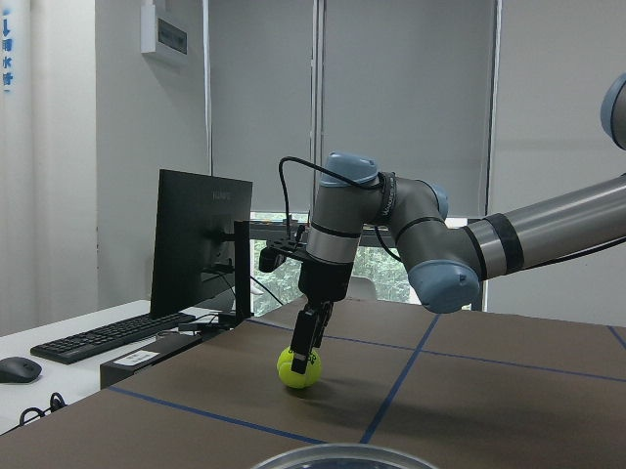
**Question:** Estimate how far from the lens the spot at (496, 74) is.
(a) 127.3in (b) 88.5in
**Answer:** b

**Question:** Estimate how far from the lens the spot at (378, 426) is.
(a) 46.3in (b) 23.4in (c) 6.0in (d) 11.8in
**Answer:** b

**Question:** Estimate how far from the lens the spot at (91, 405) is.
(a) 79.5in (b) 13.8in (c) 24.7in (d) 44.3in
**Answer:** c

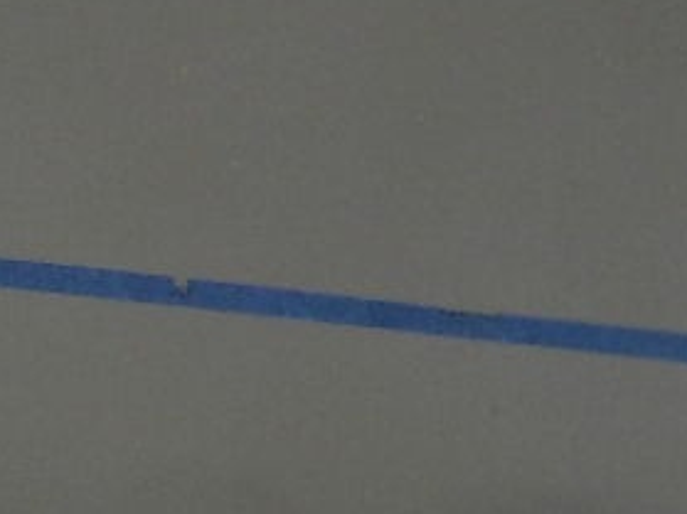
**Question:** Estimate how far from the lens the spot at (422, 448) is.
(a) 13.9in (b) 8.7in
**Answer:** a

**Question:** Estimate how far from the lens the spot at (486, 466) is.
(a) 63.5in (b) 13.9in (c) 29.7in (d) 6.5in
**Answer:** b

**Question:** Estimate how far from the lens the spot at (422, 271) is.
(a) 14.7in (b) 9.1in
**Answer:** a

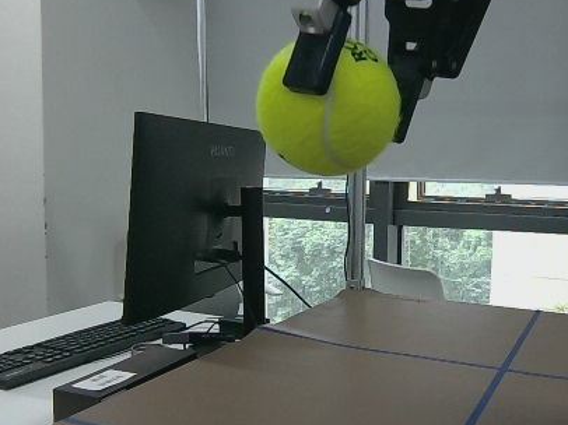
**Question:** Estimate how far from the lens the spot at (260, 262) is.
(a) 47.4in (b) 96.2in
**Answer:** a

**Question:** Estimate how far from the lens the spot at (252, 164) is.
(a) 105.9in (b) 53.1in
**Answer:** b

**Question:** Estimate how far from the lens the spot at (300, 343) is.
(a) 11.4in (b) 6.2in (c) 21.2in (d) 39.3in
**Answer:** d

